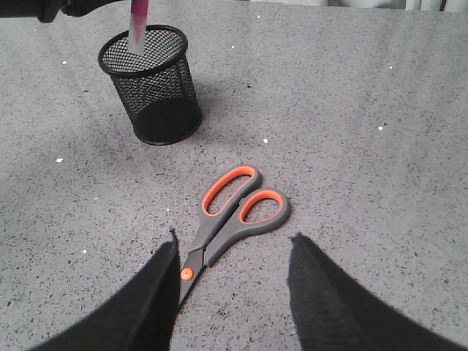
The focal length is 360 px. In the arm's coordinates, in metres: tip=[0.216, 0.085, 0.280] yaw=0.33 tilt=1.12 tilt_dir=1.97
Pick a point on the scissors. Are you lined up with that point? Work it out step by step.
Scissors: at (224, 227)
Spot straight below the gripper: below the picture
Error right in the picture ~ -0.033 m
Error up in the picture ~ 0.120 m
Picture right, in the arm's axes = (cos(yaw), sin(yaw)) = (cos(0.33), sin(0.33)) = (0.946, 0.324)
Picture up, in the arm's axes = (-sin(yaw), cos(yaw)) = (-0.324, 0.946)
Move = error right * picture right + error up * picture up = -0.033 * (0.946, 0.324) + 0.120 * (-0.324, 0.946) = (-0.070, 0.103) m
Target = tip + move = (0.216, 0.085) + (-0.070, 0.103) = (0.146, 0.188) m
Length of the move = sqrt((-0.070)**2 + 0.103**2) = 0.125 m
Lined up (within 0.02 m)? 0.125 >= 0.02, so no
